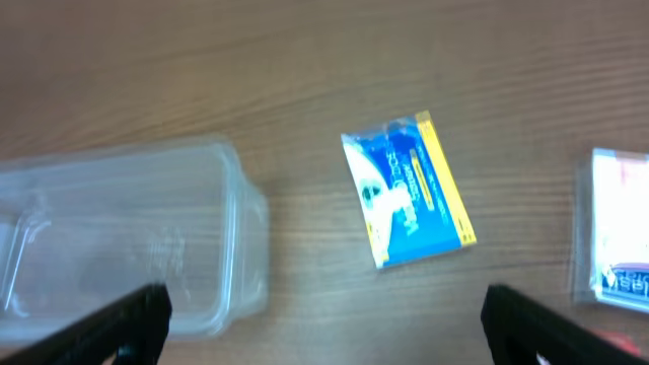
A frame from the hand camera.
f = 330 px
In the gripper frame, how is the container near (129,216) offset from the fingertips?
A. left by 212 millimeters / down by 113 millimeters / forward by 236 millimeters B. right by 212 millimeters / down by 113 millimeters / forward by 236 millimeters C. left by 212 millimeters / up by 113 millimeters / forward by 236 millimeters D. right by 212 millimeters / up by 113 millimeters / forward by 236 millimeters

A.

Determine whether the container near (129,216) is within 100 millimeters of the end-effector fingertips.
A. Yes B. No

B.

